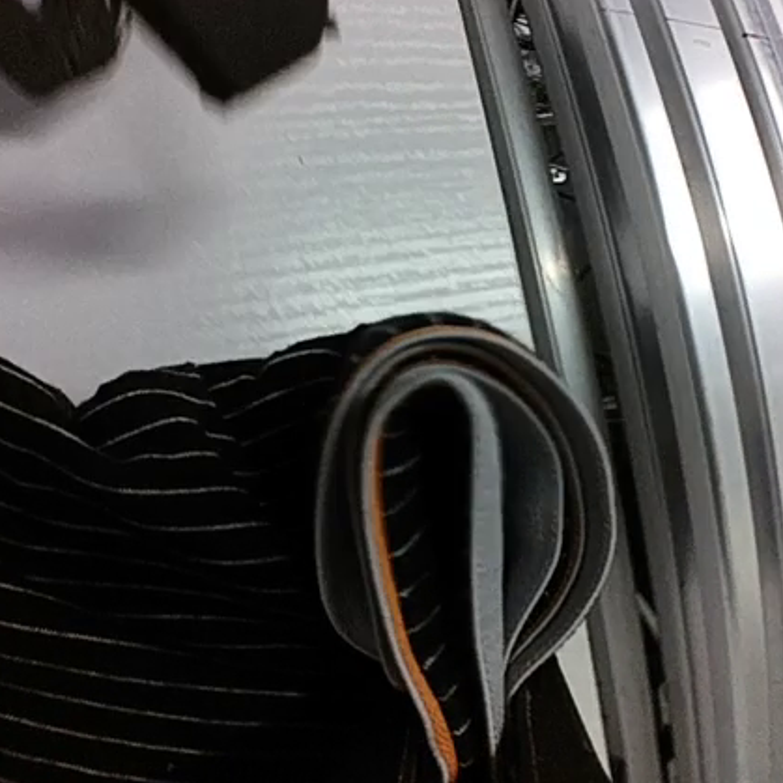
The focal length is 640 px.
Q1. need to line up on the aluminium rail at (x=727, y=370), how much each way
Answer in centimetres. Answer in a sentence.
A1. For a straight-on approach to the aluminium rail at (x=727, y=370), shift the end effector 5.6 centimetres right and 2.7 centimetres up.

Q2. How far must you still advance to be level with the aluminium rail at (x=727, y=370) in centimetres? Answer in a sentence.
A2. In the pointing direction, the distance still to close between the jaws and the aluminium rail at (x=727, y=370) is 5.1 centimetres.

